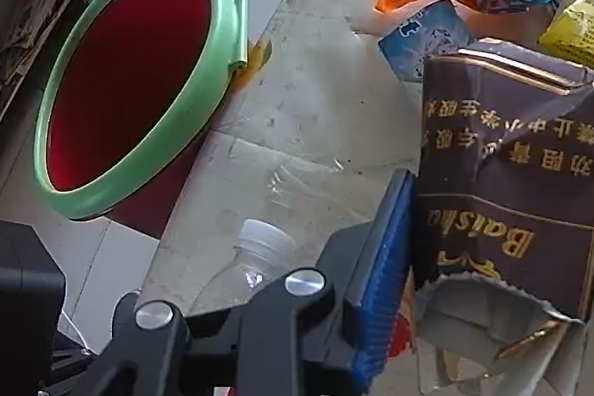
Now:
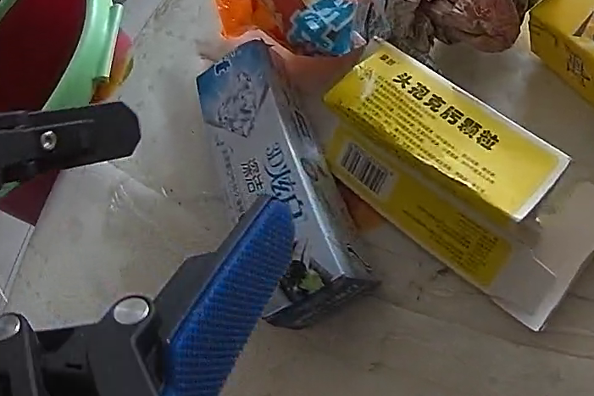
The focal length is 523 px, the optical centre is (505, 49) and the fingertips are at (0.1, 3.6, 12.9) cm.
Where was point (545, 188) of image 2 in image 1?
out of view
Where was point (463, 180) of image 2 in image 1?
out of view
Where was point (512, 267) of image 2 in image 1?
out of view
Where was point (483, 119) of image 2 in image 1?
out of view
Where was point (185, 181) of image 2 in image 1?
[363, 151]
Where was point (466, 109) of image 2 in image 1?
out of view
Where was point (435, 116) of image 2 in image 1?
out of view
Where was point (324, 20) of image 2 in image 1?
out of view
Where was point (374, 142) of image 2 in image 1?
out of view
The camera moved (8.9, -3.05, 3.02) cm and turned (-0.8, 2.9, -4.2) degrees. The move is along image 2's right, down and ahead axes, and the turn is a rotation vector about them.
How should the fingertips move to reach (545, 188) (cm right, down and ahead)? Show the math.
Same point in image 1: out of view, so can't triangulate
Depth: about 20.0 cm
Right of the camera: about 1.5 cm
Down from the camera: about 5.5 cm
From the fingertips = (right, down, depth) - fingertips = (1.5, 5.5, 20.0) - (0.1, 3.6, 12.9) = (1.4, 1.9, 7.1) cm
Between the fingers? no
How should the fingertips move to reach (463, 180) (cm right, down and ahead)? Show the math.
Same point in image 1: out of view, so can't triangulate
Depth: about 20.0 cm
Right of the camera = (x - centre x) * depth / focal length = (463 - 505) * 20.0 / 523 = -1.6 cm
Down from the camera = (y - centre y) * depth / focal length = (180 - 49) * 20.0 / 523 = 5.0 cm
From the fingertips = (right, down, depth) - fingertips = (-1.6, 5.0, 20.0) - (0.1, 3.6, 12.9) = (-1.7, 1.4, 7.1) cm
Between the fingers? no
